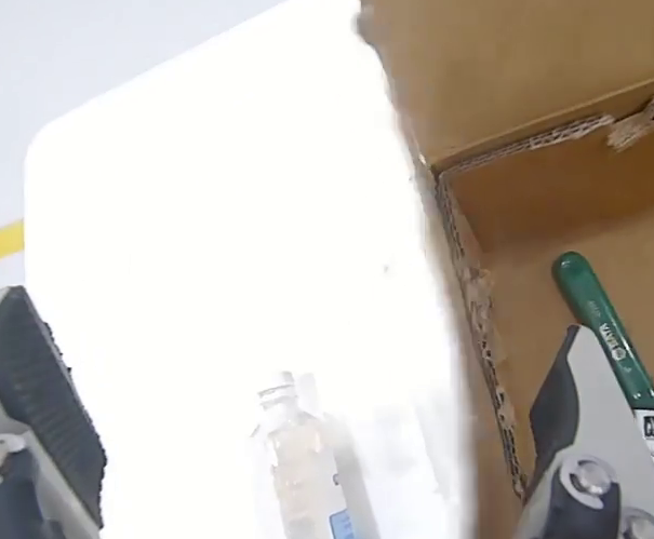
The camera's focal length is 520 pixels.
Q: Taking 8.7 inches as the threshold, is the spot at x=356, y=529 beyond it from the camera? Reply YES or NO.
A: YES.
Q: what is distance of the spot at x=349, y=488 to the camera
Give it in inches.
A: Approximately 15.2 inches.
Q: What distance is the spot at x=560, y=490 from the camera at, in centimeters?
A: Approximately 8.3 centimeters.
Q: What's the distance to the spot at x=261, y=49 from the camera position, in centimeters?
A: Approximately 50.7 centimeters.
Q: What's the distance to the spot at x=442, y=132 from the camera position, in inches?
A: Approximately 9.1 inches.
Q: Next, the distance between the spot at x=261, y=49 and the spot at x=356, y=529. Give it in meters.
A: Approximately 0.438 meters.
